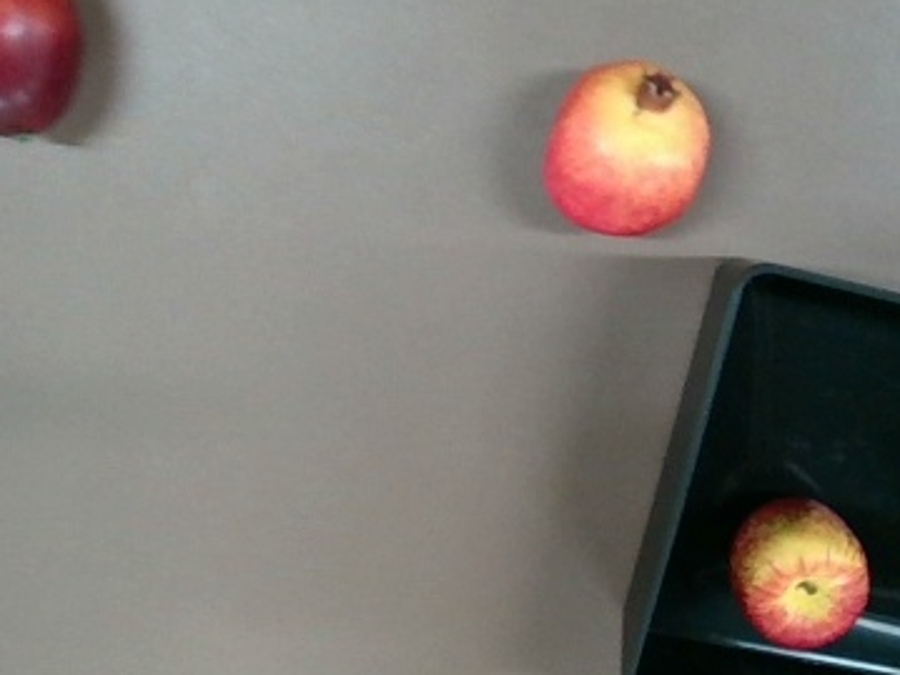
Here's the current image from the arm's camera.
### Do you know how wide the apple seen at 627,141 is?
[A] 4.5 inches
[B] 2.7 inches
B

### Need depth of the box from the camera.
[A] 6.5 inches
[B] 21.2 inches
[C] 11.8 inches
B

### please estimate depth for the apple seen at 627,141
[A] 16.6 inches
[B] 8.5 inches
A

